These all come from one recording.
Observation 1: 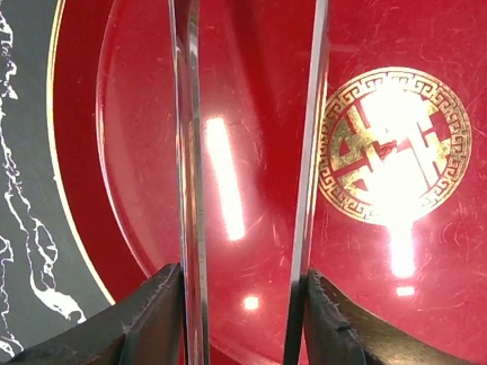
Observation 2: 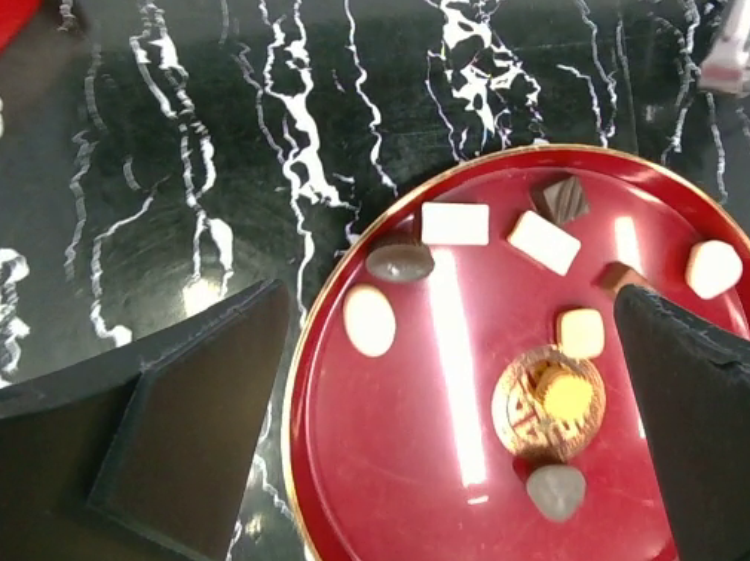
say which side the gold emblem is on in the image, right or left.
right

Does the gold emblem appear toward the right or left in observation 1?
right

